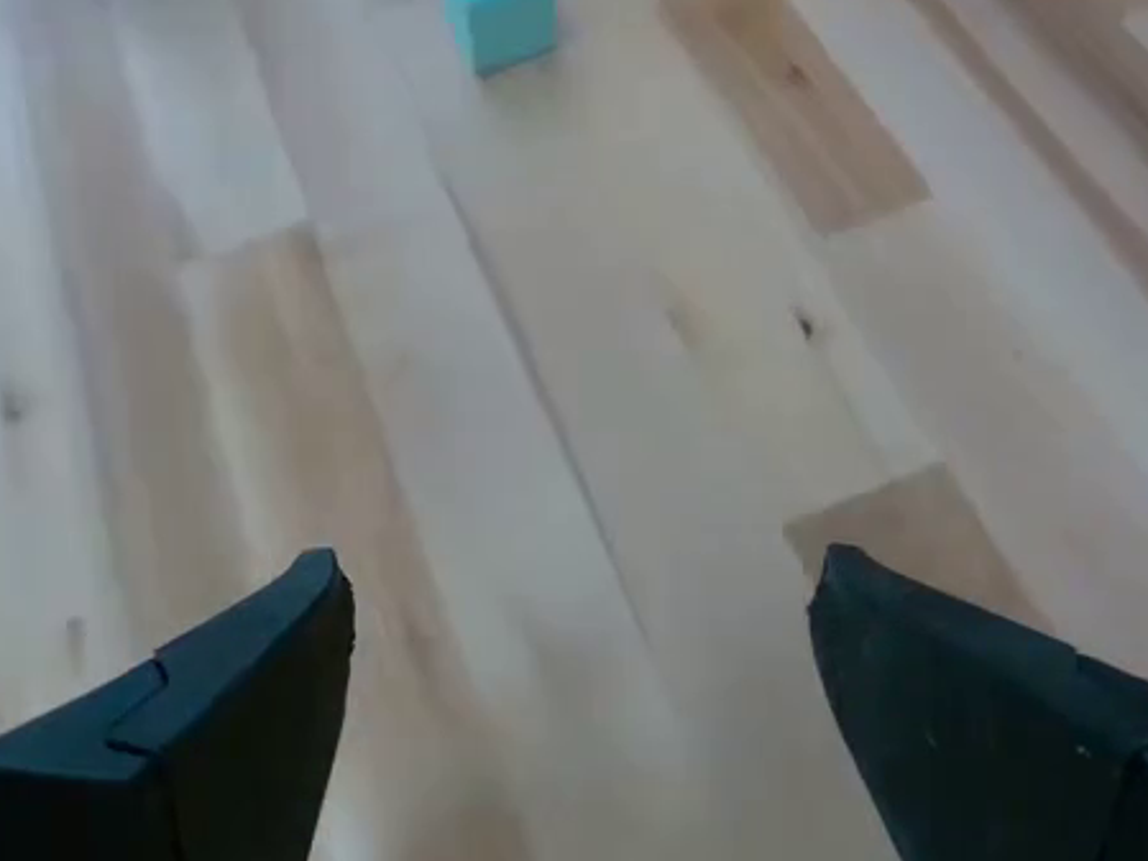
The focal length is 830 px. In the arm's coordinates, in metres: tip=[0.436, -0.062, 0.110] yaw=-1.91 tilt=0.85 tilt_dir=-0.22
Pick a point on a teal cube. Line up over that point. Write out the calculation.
Teal cube: pixel (487, 21)
Where the gripper would land: (606, 726)
Gap right in the picture ≈ -0.024 m
Gap up in the picture ≈ 0.211 m
Picture right, in the arm's axes = (cos(yaw), sin(yaw)) = (cos(-1.91), sin(-1.91)) = (-0.333, -0.943)
Picture up, in the arm's axes = (-sin(yaw), cos(yaw)) = (0.943, -0.333)
Move = gap right × picture right + gap up × picture up = -0.024 × (-0.333, -0.943) + 0.211 × (0.943, -0.333) = (0.207, -0.048) m
Target = tip + move = (0.436, -0.062) + (0.207, -0.048) = (0.643, -0.110) m
Distance to move = √(0.207² + (-0.048)²) = 0.212 m
Lined up before moving (within 0.02 m)? 0.212 ≥ 0.02, so no
